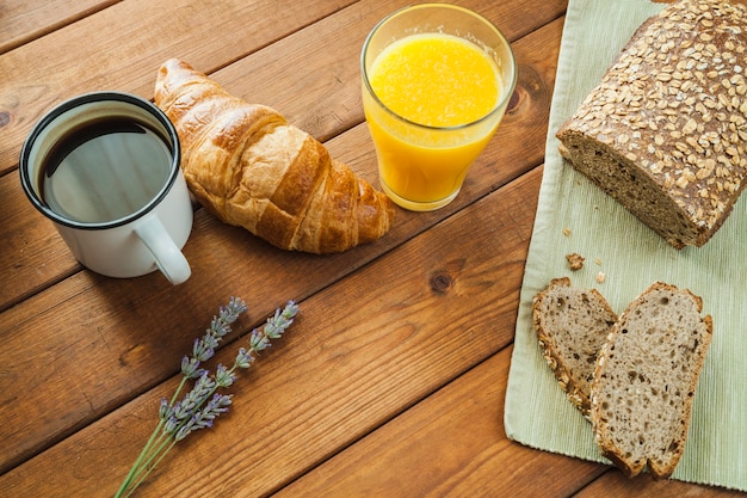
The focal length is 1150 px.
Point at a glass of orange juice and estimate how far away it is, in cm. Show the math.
Location: (432, 99)
Opposite edges: (415, 209), (446, 4)
Size in the image = √((446 - 415)² + (209 - 4)²) = 207 px
Real size ≈ 11.5 cm
Distance = focal length × real size / size in the image = 1150 × 11.5 / 207 = 63.9 cm
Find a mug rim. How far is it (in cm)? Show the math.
Location: (88, 100)
Opposite edges: (20, 178), (178, 135)
Size in the image = √((178 - 20)² + (178 - 135)²) = 164 px
Real size ≈ 8.6 cm
Distance = focal length × real size / size in the image = 1150 × 8.6 / 164 = 60.3 cm
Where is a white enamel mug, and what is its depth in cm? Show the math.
Location: (122, 168)
Opposite edges: (62, 104), (172, 283)
Size in the image = √((172 - 62)² + (283 - 104)²) = 210 px
Real size ≈ 11.2 cm
Distance = focal length × real size / size in the image = 1150 × 11.2 / 210 = 61.3 cm
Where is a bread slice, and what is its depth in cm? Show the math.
Location: (650, 380)
Opposite edges: (629, 475), (672, 287)
Size in the image = √((672 - 629)² + (475 - 287)²) = 193 px
Real size ≈ 10.7 cm
Distance = focal length × real size / size in the image = 1150 × 10.7 / 193 = 63.8 cm
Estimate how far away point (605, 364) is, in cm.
63.2
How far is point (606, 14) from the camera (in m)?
0.750
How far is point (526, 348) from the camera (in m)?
0.654
